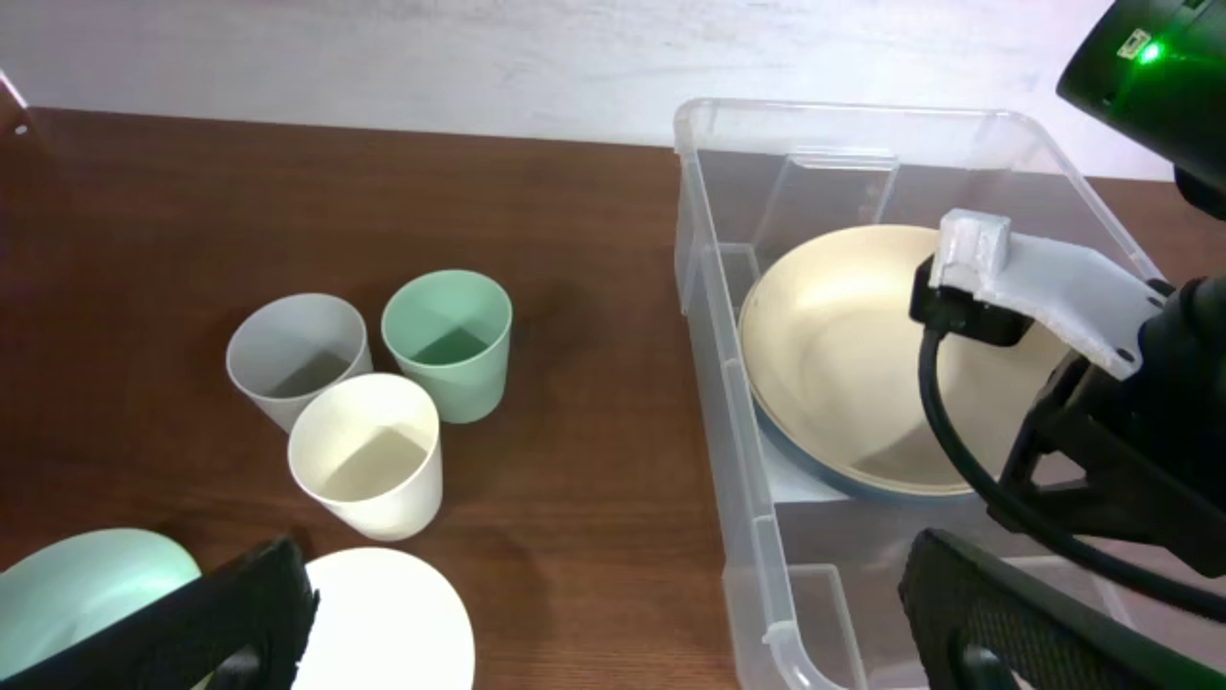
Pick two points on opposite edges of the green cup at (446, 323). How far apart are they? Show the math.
True span: about 9.6 cm
Endpoints: (446, 271), (446, 420)
Span in pixels = 420 - 271 = 149 px
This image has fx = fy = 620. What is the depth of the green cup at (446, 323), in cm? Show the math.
Distance from the camera = focal length * true span / span in pixels = 620 * 9.6 / 149 = 39.9 cm
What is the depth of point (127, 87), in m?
0.588
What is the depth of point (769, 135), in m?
0.462
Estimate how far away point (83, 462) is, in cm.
39.0
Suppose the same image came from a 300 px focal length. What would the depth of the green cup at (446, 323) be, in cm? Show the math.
Distance from the camera = focal length * true span / span in pixels = 300 * 9.6 / 149 = 19.3 cm
